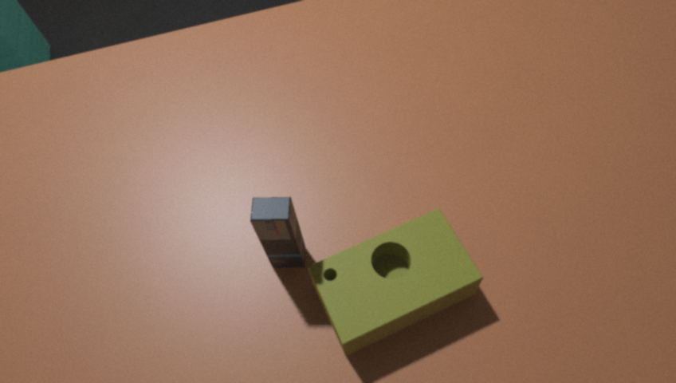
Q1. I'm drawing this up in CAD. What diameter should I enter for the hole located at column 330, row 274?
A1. 0.8 cm

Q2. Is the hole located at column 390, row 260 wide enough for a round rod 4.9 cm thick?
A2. no

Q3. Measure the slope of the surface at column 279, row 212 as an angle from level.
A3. 0°

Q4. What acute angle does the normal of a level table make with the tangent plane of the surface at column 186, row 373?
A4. 90°

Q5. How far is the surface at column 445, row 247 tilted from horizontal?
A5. 0°

